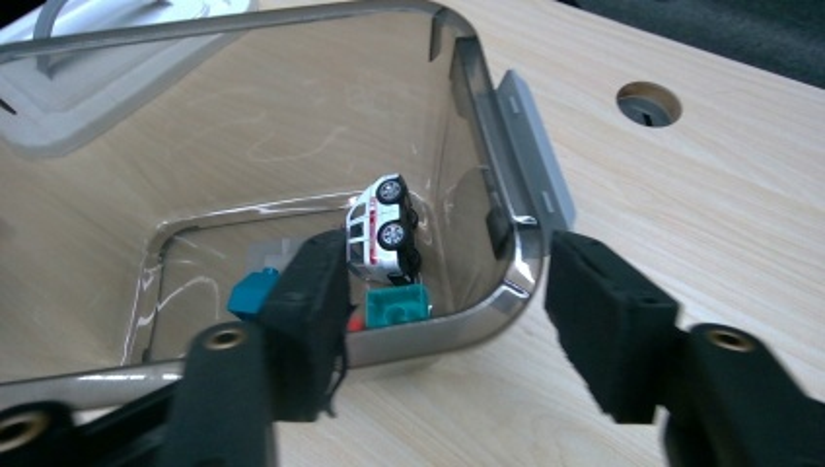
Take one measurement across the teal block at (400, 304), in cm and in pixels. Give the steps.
Physical size ≈ 3.5 cm
Opposite edges: (366, 310), (429, 300)
Apparent size = √((429 − 366)² + (310 − 300)²) = 64 px
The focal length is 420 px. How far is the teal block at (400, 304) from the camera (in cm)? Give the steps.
Distance = focal length × physical size ÷ apparent size = 420 × 3.5 ÷ 64 = 23.0 cm
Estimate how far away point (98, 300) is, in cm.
27.0
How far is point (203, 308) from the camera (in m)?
0.264
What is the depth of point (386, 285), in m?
0.244
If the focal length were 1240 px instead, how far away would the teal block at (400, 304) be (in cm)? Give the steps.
Distance = focal length × physical size ÷ apparent size = 1240 × 3.5 ÷ 64 = 67.8 cm
